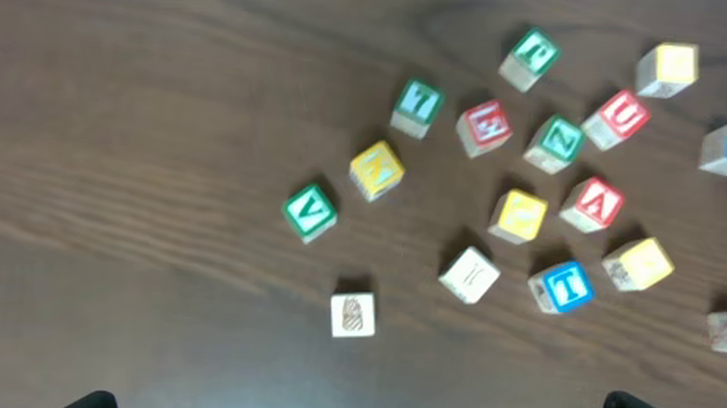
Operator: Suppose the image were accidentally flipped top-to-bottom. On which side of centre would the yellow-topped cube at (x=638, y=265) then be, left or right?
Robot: right
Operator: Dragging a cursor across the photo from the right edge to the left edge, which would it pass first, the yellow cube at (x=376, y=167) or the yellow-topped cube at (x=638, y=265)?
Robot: the yellow-topped cube
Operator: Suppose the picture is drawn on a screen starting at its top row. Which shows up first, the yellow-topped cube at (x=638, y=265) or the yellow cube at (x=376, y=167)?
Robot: the yellow cube
